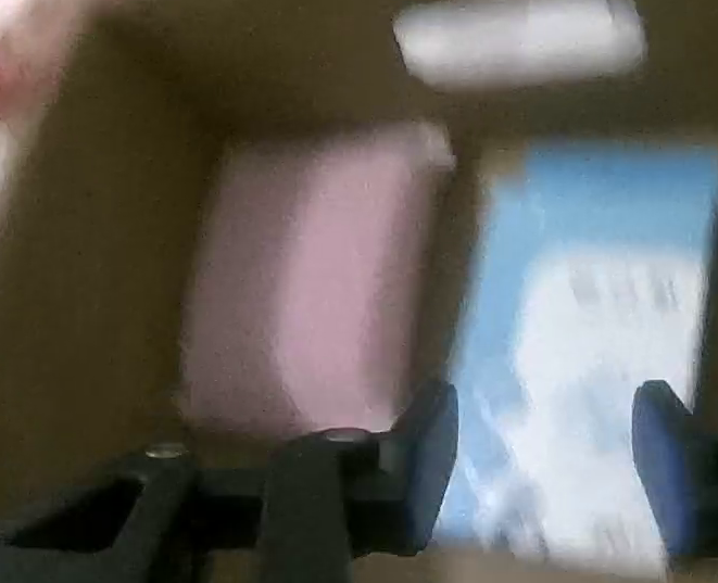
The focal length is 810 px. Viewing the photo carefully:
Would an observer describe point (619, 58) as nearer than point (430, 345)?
Yes

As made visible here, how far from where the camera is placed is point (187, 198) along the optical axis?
29.3cm

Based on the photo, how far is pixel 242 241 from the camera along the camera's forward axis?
0.287 m

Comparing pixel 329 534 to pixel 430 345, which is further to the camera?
pixel 430 345

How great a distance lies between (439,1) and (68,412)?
0.167m

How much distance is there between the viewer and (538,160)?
25.6 cm

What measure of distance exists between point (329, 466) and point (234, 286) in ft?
0.633

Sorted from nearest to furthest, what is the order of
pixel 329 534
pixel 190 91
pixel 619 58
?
pixel 329 534
pixel 619 58
pixel 190 91

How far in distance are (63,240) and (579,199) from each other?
0.537ft

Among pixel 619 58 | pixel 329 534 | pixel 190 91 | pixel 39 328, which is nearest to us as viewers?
pixel 329 534

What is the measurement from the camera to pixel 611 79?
221mm

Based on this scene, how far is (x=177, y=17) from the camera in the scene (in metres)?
0.239

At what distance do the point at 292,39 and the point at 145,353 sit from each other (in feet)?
0.381

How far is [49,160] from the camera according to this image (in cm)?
24.4

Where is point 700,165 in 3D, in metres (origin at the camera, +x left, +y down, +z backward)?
(-0.101, -0.037, -0.226)

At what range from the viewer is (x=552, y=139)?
25.6 cm

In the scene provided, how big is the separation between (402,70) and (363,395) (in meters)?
0.099

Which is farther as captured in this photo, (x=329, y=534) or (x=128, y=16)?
(x=128, y=16)

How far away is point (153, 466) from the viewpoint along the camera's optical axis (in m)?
0.092

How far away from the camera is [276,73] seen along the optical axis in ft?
0.834

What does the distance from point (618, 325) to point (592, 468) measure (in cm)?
4.1

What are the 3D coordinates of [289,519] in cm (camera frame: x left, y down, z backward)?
(0.8, 2.3, -8.2)

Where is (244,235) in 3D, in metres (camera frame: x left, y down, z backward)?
(0.041, -0.019, -0.288)
